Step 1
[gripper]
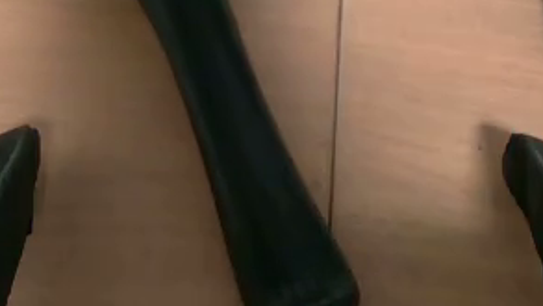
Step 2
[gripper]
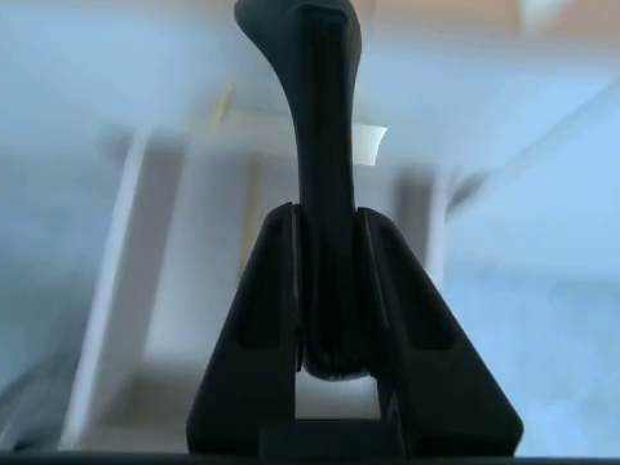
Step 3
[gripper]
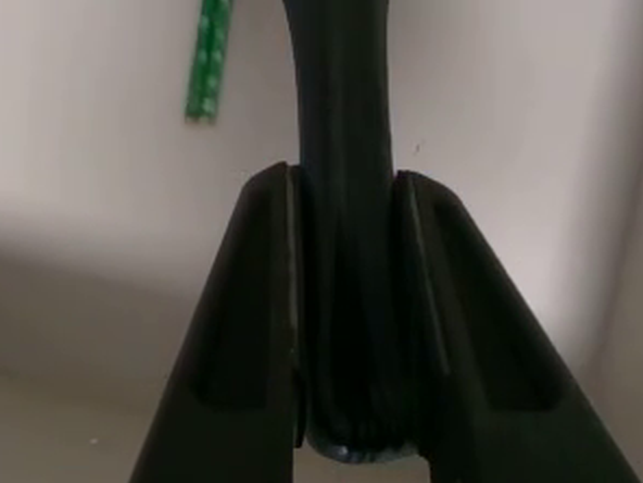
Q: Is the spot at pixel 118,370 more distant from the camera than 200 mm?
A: yes
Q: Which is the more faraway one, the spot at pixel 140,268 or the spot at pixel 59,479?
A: spot at pixel 140,268
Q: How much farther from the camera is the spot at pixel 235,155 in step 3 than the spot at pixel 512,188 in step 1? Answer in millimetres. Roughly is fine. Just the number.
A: 165
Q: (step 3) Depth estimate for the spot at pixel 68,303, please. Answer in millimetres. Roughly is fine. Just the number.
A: 317
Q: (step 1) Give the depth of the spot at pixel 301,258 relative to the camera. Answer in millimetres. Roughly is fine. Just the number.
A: 121
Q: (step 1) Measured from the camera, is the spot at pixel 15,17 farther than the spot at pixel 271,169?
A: yes
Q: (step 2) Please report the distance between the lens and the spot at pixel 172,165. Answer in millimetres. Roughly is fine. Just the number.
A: 549
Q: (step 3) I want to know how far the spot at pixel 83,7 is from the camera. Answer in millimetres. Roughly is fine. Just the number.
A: 303
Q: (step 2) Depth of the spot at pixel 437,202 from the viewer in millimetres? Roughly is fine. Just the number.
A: 438
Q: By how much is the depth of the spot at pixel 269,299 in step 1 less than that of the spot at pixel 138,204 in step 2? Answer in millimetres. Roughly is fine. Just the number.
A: 371
